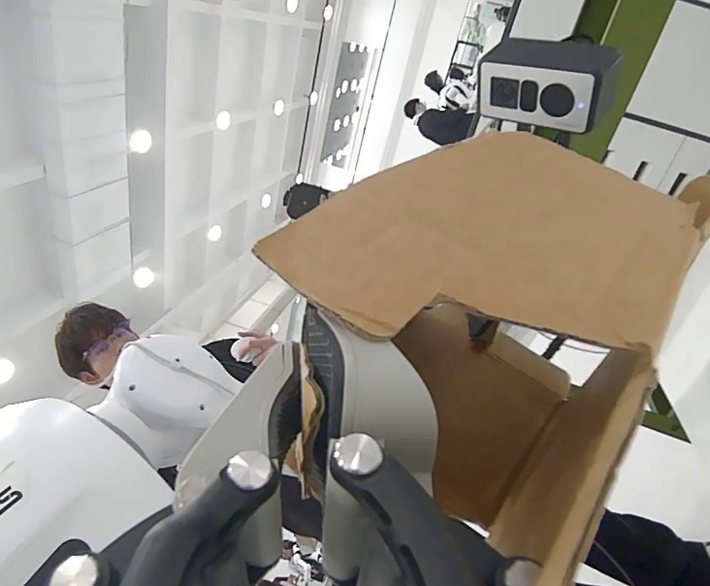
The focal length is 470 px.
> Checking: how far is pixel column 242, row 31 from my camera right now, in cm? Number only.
652.9
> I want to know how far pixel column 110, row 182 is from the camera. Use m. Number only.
5.082
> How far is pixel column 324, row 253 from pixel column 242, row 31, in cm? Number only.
751.1
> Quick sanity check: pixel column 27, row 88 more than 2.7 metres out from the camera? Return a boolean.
True
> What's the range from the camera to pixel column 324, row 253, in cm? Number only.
12.0
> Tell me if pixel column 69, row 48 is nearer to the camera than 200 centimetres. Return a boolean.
False
